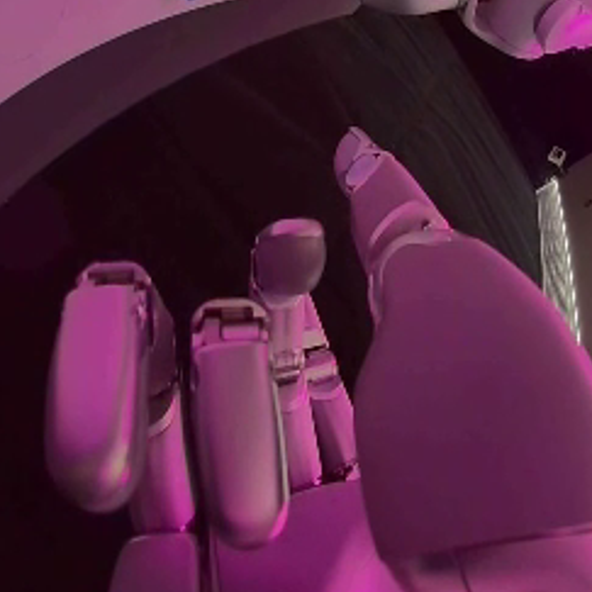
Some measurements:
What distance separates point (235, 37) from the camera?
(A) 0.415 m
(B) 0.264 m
A
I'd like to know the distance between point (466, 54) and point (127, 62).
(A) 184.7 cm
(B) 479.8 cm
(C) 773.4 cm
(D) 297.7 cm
D
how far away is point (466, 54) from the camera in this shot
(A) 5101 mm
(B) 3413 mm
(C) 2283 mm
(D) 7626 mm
C
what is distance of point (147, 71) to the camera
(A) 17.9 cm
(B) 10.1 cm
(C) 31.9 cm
C
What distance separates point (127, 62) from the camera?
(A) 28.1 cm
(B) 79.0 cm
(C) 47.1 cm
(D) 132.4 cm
A
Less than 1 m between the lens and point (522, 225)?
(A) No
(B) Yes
A
